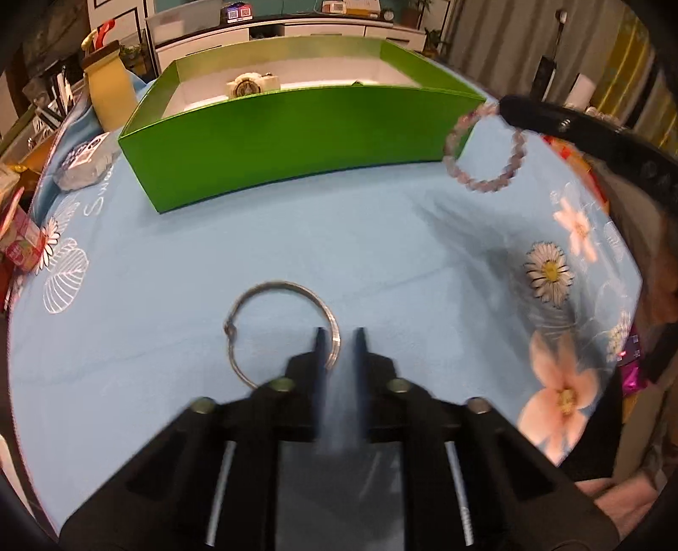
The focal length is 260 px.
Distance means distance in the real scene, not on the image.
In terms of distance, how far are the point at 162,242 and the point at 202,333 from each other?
0.08m

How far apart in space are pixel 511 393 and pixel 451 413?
102mm

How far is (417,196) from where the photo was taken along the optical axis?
0.630ft

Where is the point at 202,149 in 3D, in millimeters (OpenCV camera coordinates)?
(-86, -75, 136)

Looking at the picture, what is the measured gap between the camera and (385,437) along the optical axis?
0.06 m

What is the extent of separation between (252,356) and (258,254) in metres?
0.06

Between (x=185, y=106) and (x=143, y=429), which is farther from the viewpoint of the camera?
(x=185, y=106)

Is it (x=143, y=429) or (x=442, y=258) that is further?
(x=442, y=258)

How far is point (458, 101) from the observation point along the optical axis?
159 mm

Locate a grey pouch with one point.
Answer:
(85, 163)

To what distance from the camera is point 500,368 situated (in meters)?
0.13

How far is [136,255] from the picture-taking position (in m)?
0.14

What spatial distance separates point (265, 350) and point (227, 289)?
0.04 meters

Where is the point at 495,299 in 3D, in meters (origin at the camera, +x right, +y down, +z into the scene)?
(0.106, 0.021, 0.154)

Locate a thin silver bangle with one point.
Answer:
[280, 331]

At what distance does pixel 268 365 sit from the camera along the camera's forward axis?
0.12 meters

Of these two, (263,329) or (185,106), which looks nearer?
(263,329)

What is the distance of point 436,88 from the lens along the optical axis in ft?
0.69

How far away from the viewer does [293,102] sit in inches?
5.19
